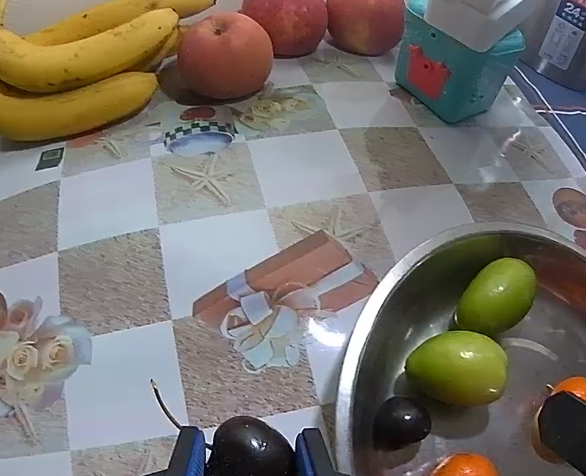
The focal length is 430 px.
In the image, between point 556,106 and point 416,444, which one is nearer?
point 416,444

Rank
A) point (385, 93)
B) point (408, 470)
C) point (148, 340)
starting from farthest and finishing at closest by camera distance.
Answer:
point (385, 93)
point (148, 340)
point (408, 470)

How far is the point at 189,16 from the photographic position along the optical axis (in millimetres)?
328

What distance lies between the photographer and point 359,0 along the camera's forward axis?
13.45 inches

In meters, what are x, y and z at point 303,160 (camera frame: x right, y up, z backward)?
(0.008, 0.054, -0.292)

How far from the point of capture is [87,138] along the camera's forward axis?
0.304m

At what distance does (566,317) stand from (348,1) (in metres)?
0.308

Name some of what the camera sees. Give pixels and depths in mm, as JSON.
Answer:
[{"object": "steel bowl", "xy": [360, 352], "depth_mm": 188}, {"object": "dark cherry", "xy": [248, 472], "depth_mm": 102}, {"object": "lamp", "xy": [478, 3], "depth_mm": 226}]

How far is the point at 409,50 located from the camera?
12.49 inches

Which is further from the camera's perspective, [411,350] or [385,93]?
[385,93]

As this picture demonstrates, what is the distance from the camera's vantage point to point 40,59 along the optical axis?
0.865 ft

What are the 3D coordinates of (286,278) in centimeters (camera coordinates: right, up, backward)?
(-0.4, -2.3, -24.2)

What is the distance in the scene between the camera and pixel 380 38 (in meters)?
0.360

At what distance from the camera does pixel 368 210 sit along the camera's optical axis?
0.891ft

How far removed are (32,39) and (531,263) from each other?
404 millimetres

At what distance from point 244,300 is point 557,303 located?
0.202 metres

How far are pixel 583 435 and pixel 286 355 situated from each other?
0.152 meters

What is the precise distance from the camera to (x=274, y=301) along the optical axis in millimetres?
233
